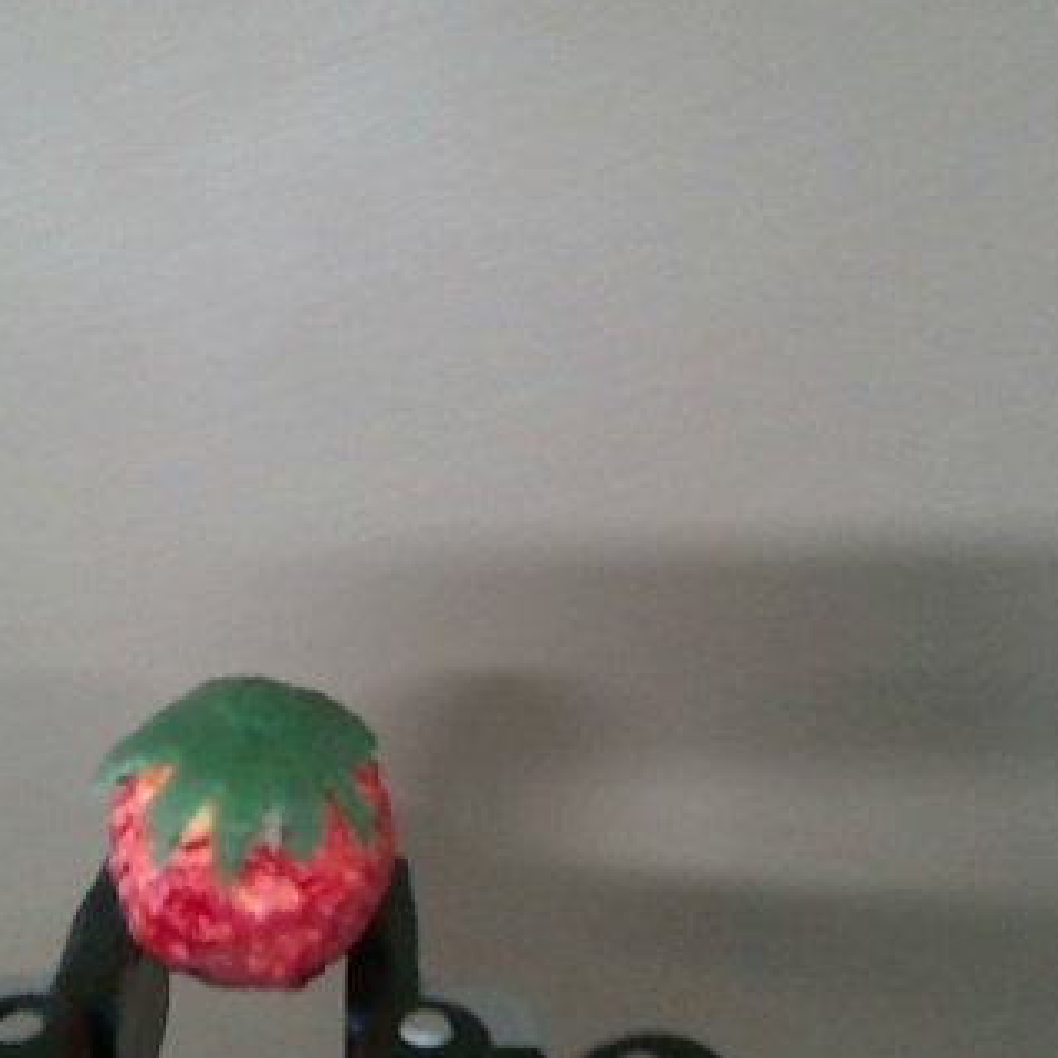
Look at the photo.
How wide does the strawberry measure?
A. 0.8 inches
B. 2.1 inches
C. 1.3 inches
D. 3.4 inches
C. 1.3 inches
Checking: how far is the strawberry from my camera right now?
A. 8.8 inches
B. 5.4 inches
B. 5.4 inches
